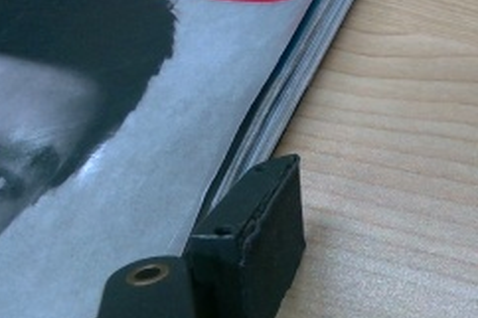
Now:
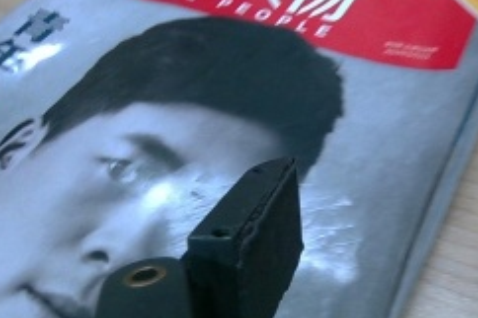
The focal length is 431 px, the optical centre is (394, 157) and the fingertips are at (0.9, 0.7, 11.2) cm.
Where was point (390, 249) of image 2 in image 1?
[199, 192]
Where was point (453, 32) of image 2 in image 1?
out of view
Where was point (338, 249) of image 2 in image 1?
[150, 199]
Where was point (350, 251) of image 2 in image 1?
[161, 199]
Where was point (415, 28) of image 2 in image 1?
out of view
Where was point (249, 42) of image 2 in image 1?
out of view
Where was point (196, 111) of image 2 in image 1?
out of view
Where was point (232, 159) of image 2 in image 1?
[36, 111]
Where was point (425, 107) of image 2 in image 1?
[259, 40]
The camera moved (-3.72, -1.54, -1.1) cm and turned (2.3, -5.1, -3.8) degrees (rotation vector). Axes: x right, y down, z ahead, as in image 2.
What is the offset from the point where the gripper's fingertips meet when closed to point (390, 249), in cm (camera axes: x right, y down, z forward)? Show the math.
In image 1: (199, 192)
Lens distortion: small
Without the rotation = (199, 192) rotated by (-2.3, 5.1, 3.8) degrees = (241, 197)
Shift in x = 241 - 390 = -149 px
Pixels from centre = 241 - 394 = -153 px
Depth = (focal length * move right - pixels from centre * move ahead) / shift = (431 * (-3.72) - (-153) * (-1.1)) / (-149) = (-1603.32 - 168.3) / (-149) = -1771.62 / (-149) = 11.9 cm
Right of the camera = (x - centre x) * depth / focal length = (390 - 394) * 11.9 / 431 = -0.1 cm
Down from the camera = (y - centre y) * depth / focal length = (249 - 157) * 11.9 / 431 = 2.5 cm
Offset = (right, down, depth) - fingertips = (-0.1, 2.5, 11.9) - (0.9, 0.7, 11.2) = (-1.0, 1.8, 0.7) cm
Between the fingers? no
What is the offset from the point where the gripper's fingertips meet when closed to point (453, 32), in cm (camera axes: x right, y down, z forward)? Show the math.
In image 1: out of view, so can't triangulate
Depth ~ 17.1 cm
Right of the camera = (x - centre x) * depth / focal length = (453 - 394) * 17.1 / 431 = 2.3 cm
Down from the camera = (y - centre y) * depth / focal length = (32 - 157) * 17.1 / 431 = -5.0 cm
Offset = (right, down, depth) - fingertips = (2.3, -5.0, 17.1) - (0.9, 0.7, 11.2) = (1.4, -5.7, 5.9) cm
Between the fingers? no
